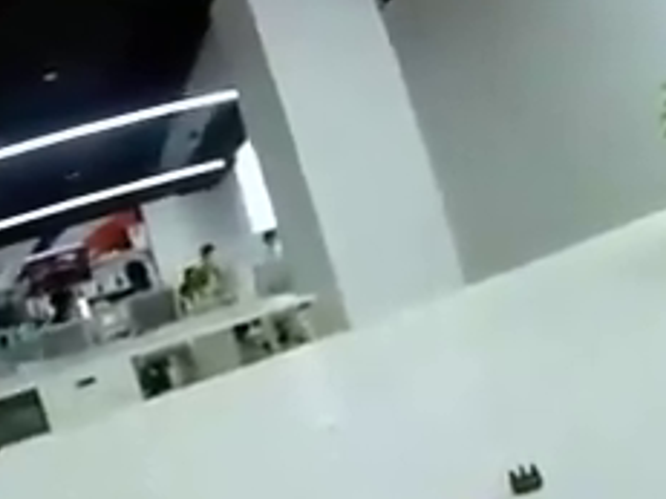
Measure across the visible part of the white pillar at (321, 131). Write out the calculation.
Real size ≈ 87.1 cm
Endpoints: (261, 151), (409, 103)
Size in the image = √((409 − 261)² + (151 − 103)²) = 156 px
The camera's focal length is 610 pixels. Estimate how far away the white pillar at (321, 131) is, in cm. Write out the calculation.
Depth = focal length × real size ÷ size in the image = 610 × 87.1 ÷ 156 = 340.6 cm
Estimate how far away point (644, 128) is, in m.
2.443
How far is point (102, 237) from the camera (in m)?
4.815
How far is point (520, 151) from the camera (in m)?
3.239
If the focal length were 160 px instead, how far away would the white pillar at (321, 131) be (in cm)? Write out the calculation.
Depth = focal length × real size ÷ size in the image = 160 × 87.1 ÷ 156 = 89.3 cm
